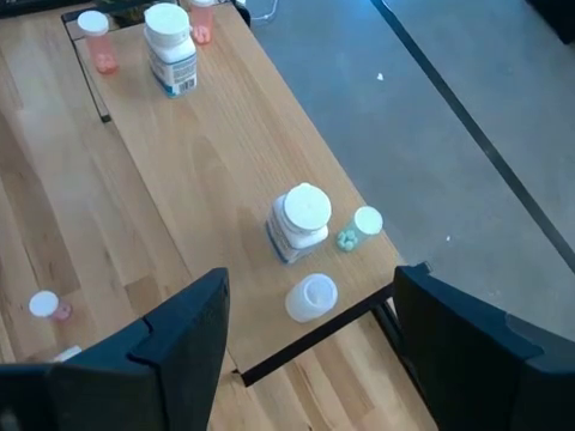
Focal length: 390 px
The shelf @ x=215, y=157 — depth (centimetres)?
~40.8 centimetres

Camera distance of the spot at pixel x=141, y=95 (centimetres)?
~41.8 centimetres

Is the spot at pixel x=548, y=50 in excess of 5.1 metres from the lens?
nope

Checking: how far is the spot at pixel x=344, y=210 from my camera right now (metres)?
~0.415 metres

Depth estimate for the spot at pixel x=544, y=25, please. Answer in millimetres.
~2315 millimetres

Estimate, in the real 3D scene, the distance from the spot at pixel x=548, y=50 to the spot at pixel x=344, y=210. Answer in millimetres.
~2497 millimetres

